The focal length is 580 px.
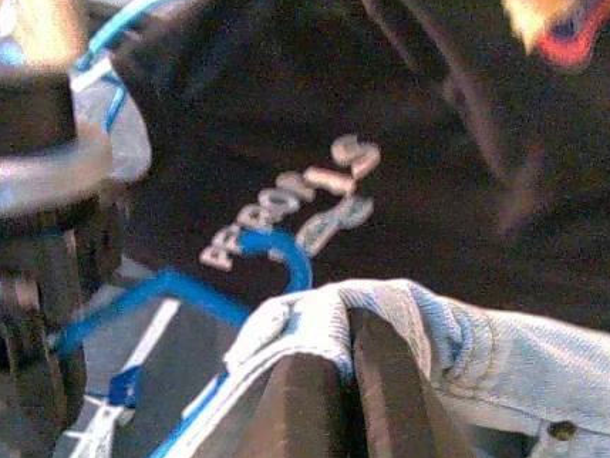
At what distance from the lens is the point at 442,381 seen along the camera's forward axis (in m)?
0.12

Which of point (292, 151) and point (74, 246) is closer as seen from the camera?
point (74, 246)

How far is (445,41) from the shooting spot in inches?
13.08

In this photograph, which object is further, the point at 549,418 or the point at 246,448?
the point at 549,418

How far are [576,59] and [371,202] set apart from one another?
182 millimetres

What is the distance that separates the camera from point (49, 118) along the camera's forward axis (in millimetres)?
184

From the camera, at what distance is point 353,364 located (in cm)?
8.4

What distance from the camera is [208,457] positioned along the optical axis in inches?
3.57

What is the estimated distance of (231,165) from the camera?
1.453 ft

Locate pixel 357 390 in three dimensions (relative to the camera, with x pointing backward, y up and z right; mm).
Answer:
(-82, -23, 8)

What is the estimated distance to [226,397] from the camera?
90 millimetres

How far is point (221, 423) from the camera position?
89 mm

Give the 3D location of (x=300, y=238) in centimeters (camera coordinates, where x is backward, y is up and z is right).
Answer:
(-53.5, -0.9, -0.4)

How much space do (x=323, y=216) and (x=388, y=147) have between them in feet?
0.35

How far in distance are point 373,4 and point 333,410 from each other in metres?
0.29

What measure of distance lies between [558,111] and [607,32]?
0.05 metres

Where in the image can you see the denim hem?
(381,307)

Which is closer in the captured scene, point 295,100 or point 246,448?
point 246,448
